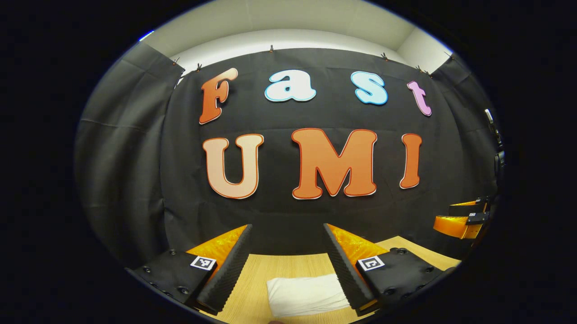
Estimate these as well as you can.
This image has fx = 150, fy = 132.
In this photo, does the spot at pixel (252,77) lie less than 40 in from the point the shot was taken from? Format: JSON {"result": true}
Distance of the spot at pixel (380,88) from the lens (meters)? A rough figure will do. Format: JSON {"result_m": 0.50}
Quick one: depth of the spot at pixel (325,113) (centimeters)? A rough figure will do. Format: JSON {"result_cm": 53}
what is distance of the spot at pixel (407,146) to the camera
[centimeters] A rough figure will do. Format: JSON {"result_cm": 49}
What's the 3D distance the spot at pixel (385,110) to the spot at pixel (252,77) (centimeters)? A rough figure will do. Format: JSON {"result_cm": 68}
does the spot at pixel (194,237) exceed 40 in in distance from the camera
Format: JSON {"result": false}
